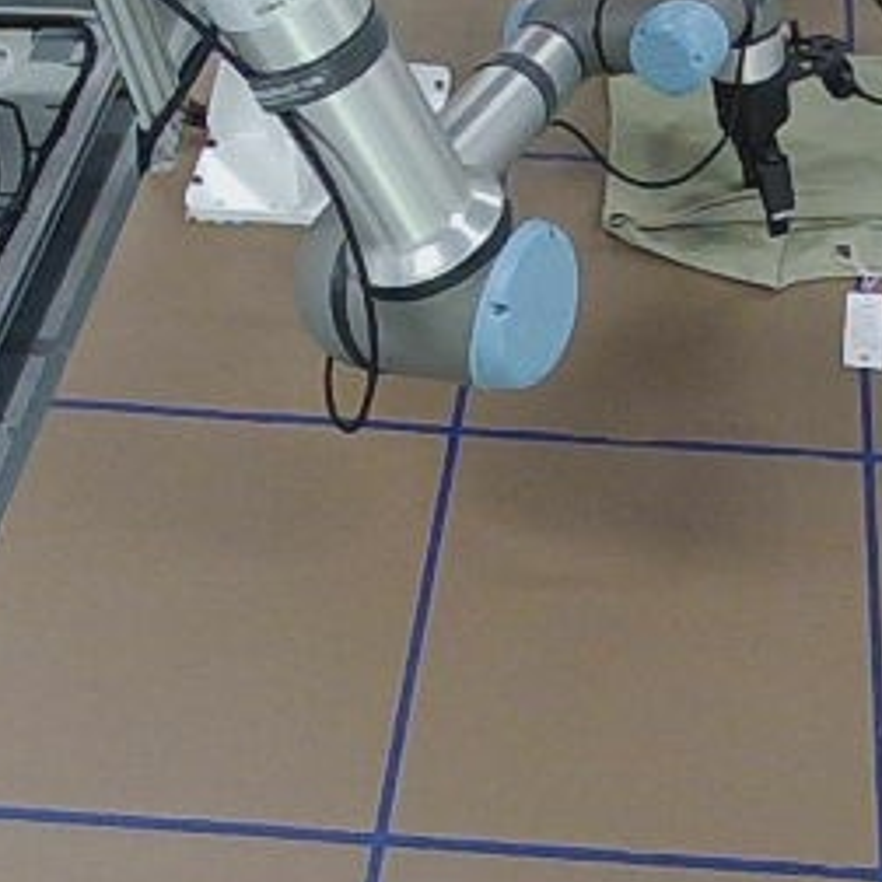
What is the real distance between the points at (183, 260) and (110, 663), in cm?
47.8
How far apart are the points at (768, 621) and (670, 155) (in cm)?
59.4
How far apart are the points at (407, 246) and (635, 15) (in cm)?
42.5
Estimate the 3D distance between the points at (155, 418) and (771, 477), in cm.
60.0
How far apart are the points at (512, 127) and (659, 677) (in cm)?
48.2
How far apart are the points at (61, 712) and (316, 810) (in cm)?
24.2
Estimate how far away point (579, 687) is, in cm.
109.6
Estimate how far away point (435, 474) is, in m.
1.223
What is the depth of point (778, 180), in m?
1.291
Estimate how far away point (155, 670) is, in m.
1.104
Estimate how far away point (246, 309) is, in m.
1.344
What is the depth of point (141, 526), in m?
1.187
